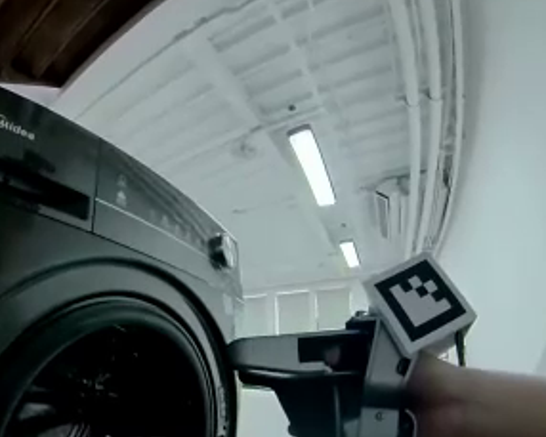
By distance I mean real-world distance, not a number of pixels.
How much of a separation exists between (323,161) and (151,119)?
148.2 centimetres

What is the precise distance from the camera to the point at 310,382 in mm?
210

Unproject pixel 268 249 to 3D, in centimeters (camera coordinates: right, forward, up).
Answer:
(-7.0, 514.9, -51.2)

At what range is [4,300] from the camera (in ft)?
0.480

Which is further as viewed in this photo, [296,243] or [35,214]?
[296,243]

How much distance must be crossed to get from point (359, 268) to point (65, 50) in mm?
5877

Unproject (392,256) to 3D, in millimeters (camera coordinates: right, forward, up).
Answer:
(2217, 5707, -617)

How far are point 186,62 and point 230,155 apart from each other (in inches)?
43.04

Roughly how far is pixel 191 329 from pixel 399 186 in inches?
139.25

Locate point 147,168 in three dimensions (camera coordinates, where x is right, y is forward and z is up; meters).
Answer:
(-0.159, 0.371, 0.073)

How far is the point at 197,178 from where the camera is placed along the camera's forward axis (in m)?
3.251

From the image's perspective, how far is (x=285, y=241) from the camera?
16.013 feet

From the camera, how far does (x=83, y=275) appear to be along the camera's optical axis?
225 mm

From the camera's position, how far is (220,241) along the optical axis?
501 millimetres

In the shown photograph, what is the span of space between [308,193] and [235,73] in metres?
1.601

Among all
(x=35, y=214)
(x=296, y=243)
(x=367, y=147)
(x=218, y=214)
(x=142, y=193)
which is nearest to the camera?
(x=35, y=214)

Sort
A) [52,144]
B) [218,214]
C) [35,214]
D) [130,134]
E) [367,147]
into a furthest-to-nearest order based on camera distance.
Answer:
1. [218,214]
2. [367,147]
3. [130,134]
4. [52,144]
5. [35,214]

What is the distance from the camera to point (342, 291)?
626.0 cm

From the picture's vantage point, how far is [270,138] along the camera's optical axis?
2.533 m

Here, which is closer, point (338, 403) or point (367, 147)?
point (338, 403)

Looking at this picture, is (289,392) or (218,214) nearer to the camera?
(289,392)

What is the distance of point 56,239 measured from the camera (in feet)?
0.677

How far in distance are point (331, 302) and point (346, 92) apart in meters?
4.599
